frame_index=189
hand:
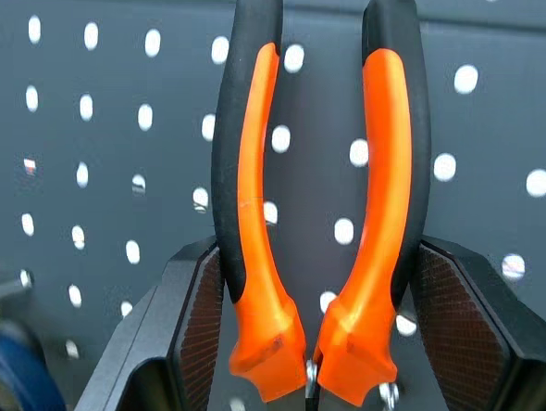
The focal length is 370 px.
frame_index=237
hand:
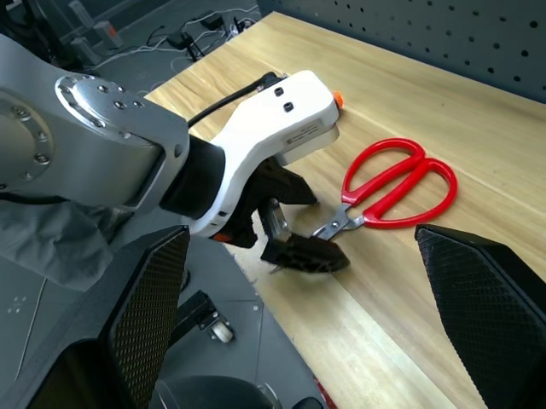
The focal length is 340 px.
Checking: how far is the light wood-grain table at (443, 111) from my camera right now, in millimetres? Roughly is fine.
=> approximately 315 millimetres
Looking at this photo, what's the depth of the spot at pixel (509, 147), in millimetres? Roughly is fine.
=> approximately 271 millimetres
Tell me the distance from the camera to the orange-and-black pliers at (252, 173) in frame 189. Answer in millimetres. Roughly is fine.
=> approximately 85 millimetres
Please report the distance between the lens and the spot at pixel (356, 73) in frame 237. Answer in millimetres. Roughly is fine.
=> approximately 393 millimetres
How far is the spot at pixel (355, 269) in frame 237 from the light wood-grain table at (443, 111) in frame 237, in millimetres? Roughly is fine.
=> approximately 180 millimetres
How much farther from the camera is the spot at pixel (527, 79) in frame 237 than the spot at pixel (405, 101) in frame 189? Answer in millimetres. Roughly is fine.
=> 194 millimetres
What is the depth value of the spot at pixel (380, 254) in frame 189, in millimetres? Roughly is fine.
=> approximately 82 millimetres
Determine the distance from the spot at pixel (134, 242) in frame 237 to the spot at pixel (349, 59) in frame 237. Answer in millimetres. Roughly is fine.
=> approximately 405 millimetres
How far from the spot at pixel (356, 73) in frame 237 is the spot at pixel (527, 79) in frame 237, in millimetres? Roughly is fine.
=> approximately 168 millimetres
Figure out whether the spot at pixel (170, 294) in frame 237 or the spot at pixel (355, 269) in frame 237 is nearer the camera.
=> the spot at pixel (170, 294) in frame 237
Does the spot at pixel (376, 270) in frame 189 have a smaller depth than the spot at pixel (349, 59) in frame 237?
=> yes
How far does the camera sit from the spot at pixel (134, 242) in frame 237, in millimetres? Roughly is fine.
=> approximately 82 millimetres
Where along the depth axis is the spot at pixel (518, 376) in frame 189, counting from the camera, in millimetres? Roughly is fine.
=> approximately 57 millimetres
